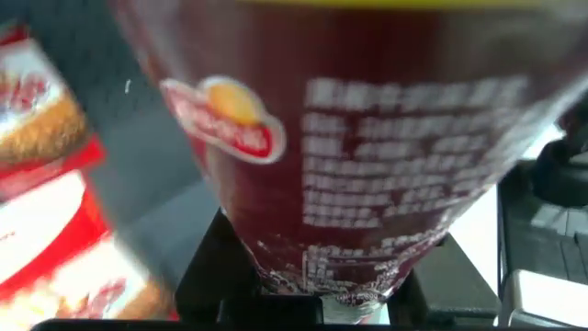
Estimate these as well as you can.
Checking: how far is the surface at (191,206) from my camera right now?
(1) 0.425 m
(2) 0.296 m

2

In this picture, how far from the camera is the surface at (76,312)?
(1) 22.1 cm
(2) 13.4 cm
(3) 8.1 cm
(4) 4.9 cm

1

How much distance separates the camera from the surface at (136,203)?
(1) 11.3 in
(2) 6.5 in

1

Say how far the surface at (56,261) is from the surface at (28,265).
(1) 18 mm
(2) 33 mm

1

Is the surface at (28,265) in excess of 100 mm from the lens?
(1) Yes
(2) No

1

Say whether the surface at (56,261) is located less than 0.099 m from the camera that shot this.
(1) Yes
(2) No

2

